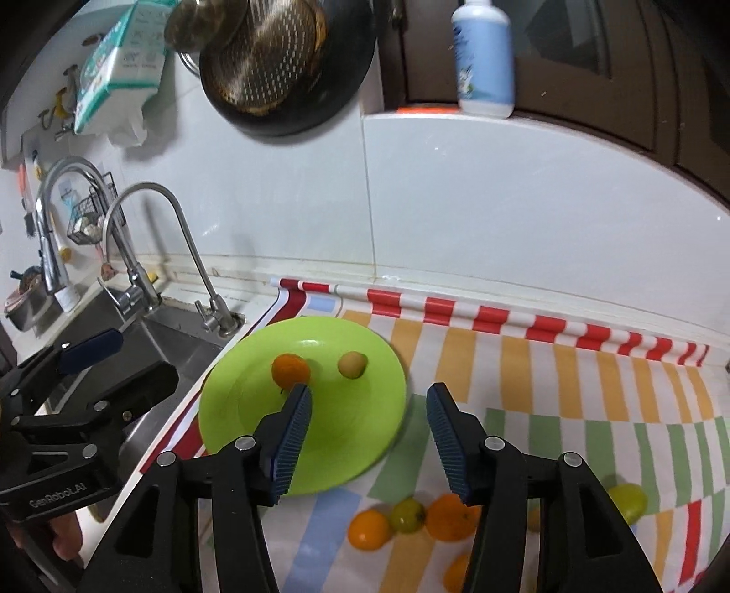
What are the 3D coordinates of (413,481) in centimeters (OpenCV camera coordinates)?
(3.8, 14.1, 20.6)

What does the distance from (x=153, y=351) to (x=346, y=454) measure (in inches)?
15.83

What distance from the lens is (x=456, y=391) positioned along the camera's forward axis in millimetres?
272

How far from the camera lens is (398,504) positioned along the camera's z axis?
0.575 feet

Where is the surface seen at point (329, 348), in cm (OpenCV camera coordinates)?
(-4.6, 4.0, 32.3)

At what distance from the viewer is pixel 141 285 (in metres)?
0.45

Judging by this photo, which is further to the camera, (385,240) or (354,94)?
(385,240)

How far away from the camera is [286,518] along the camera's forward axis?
0.18m

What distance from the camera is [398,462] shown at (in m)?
0.22

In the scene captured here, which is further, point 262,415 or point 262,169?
point 262,169

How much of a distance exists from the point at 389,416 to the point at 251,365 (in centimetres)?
17.3

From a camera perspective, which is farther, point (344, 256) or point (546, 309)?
point (344, 256)

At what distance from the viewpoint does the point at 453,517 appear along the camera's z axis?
15.1 cm

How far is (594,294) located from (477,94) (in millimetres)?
266

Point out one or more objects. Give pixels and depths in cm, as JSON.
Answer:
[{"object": "small tan fruit", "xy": [351, 363], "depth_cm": 28.4}, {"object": "lime green plate", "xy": [255, 410], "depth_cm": 26.5}, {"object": "green-yellow fruit", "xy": [408, 515], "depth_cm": 16.5}]

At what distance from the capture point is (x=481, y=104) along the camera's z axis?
0.662ft

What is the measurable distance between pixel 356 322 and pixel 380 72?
32.6 centimetres

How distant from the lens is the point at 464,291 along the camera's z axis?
0.33 m
